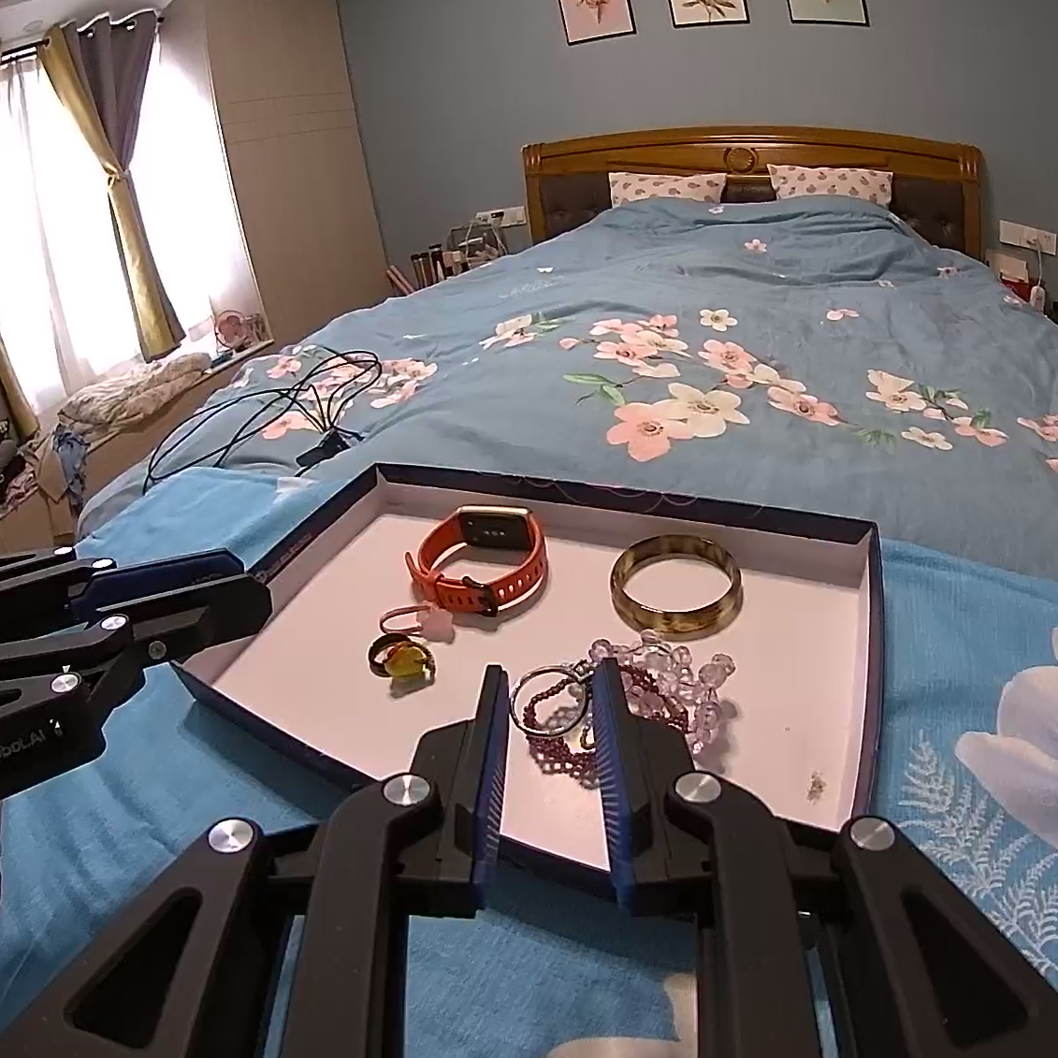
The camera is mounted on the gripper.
Input: Can the hand, opened 40 millimetres, get around the orange smartwatch?
Output: No.
Input: what depth is the orange smartwatch at
Output: 302 millimetres.
